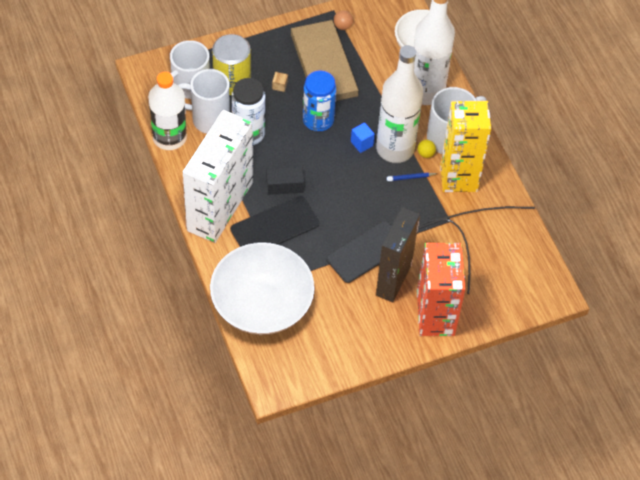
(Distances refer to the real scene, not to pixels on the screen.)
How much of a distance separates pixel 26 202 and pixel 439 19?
1355 mm

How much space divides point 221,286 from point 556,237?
4.108ft

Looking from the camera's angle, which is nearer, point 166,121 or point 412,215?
point 412,215

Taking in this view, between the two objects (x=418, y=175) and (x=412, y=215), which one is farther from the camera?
(x=418, y=175)

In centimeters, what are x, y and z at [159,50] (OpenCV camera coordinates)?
(-32.8, -38.7, 322.5)

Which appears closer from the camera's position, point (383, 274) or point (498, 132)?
point (383, 274)

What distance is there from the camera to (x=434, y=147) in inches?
121.52

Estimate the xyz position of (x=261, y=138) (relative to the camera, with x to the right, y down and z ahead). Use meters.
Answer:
(-0.115, -0.200, 3.102)

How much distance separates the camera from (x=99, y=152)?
3.978m

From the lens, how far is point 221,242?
299.0 cm

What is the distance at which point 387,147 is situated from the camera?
3062 mm

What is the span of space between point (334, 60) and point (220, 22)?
1.078 metres

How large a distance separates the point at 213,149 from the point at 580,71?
63.20 inches

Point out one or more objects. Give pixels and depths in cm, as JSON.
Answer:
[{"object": "ball", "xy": [426, 148], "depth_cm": 307.9}]

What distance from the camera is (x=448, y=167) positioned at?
117.85 inches

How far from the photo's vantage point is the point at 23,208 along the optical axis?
3.882 metres

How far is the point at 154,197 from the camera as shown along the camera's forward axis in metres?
3.913

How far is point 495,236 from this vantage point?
3.018 m
